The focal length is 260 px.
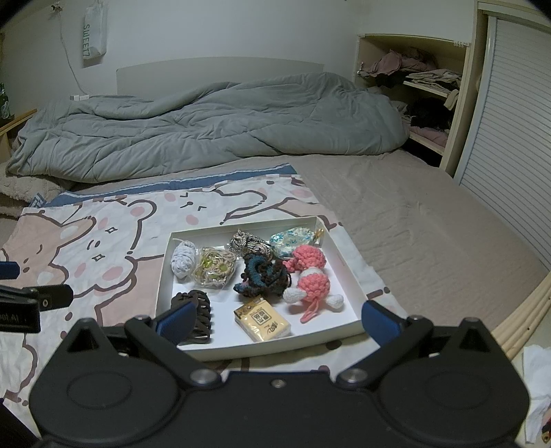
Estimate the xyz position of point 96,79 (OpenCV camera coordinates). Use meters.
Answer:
(-0.981, -0.851, 0.889)

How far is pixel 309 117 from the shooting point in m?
1.046

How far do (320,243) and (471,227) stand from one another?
55.5 cm

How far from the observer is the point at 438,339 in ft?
0.243

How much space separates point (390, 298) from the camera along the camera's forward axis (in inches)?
16.34

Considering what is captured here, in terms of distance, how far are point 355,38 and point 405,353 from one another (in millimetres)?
1756

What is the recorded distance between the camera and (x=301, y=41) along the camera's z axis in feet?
3.734

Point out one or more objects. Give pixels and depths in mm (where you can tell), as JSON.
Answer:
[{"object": "white bag", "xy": [95, 34]}, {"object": "yellow tissue pack", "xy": [263, 324], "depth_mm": 358}, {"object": "grey duvet", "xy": [207, 131], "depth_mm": 878}, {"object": "striped cord", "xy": [246, 241]}, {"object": "floral pouch", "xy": [293, 238], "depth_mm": 509}, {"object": "slatted door", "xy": [510, 138]}]

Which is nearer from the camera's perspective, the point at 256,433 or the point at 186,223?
the point at 256,433

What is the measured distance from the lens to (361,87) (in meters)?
1.375

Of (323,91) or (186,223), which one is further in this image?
(323,91)

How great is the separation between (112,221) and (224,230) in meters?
0.334

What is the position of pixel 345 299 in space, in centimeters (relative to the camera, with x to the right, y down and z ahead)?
(11.2, 10.5, 42.9)

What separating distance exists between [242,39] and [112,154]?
0.909 m

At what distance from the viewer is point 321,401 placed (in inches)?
1.86

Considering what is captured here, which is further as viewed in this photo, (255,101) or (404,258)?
(255,101)

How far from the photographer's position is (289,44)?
113.3 centimetres

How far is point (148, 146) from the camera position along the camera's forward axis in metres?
0.801
